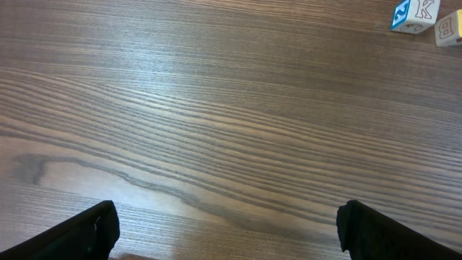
(1) Please estimate how far the cube at pixel x=416, y=11 lies ahead of the gripper tips along its pointing axis.
Solution: about 210 millimeters
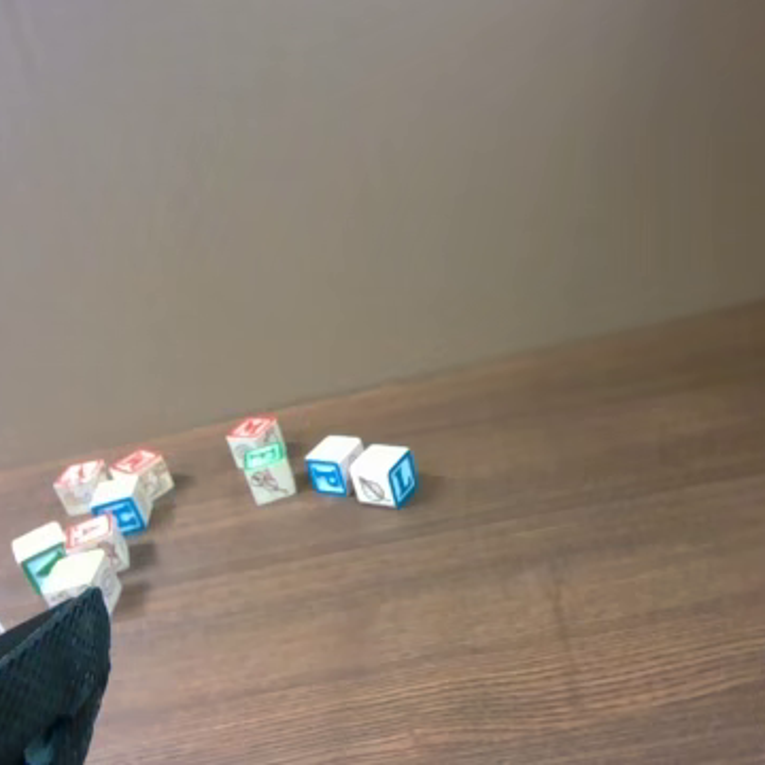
(2) Please estimate how far the blue-edged cube at pixel x=332, y=457 lies ahead of the gripper tips along its pointing axis.
Solution: about 339 millimeters
